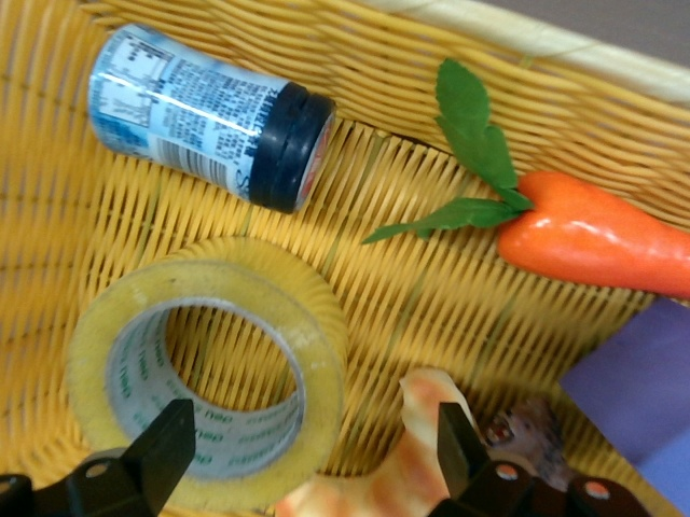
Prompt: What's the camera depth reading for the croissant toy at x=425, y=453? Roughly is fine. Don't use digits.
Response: Nineteen centimetres.

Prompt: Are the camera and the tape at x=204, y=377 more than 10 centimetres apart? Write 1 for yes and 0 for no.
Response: 1

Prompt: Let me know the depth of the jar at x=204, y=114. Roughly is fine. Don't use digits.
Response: Fourteen centimetres.

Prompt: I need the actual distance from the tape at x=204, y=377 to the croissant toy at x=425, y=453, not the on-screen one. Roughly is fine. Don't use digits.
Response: Twelve centimetres.

